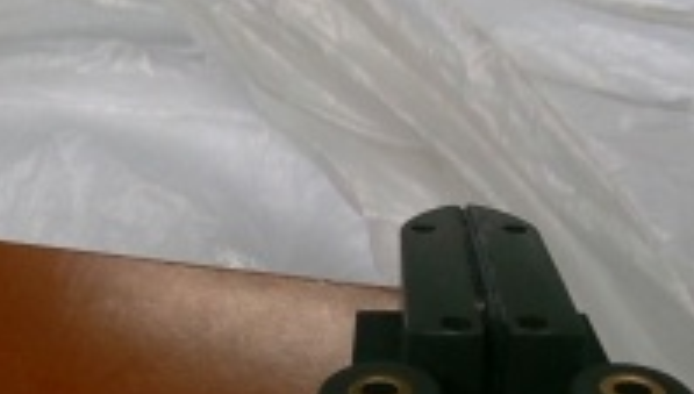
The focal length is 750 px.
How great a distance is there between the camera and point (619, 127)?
0.191 m

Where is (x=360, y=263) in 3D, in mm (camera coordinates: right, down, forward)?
(4, 16, 175)

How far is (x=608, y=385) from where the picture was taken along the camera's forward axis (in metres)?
0.070

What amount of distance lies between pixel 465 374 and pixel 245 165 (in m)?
0.125

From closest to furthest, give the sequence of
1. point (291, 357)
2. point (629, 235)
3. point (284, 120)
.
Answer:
point (291, 357) < point (629, 235) < point (284, 120)

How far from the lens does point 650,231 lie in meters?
0.169

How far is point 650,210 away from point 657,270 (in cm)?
1.7

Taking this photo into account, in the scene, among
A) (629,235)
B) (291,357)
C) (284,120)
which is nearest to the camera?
(291,357)

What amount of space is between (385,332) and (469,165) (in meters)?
0.106

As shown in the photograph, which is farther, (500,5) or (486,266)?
(500,5)

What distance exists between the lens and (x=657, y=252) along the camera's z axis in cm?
16.6

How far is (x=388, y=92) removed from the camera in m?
0.201

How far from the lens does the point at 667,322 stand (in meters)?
0.157

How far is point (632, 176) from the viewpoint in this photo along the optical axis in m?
0.180

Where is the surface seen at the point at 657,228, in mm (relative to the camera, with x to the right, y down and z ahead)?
(72, 7, 170)

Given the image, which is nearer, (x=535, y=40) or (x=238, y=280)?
(x=238, y=280)

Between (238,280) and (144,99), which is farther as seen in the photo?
(144,99)

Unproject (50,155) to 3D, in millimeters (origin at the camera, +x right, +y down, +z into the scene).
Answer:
(-76, -11, 200)

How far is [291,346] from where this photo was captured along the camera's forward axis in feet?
0.279

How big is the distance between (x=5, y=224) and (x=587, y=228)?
14.1 centimetres

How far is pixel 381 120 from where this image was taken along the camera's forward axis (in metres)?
0.197

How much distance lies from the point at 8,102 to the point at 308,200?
0.091 meters

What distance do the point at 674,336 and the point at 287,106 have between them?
0.366 feet
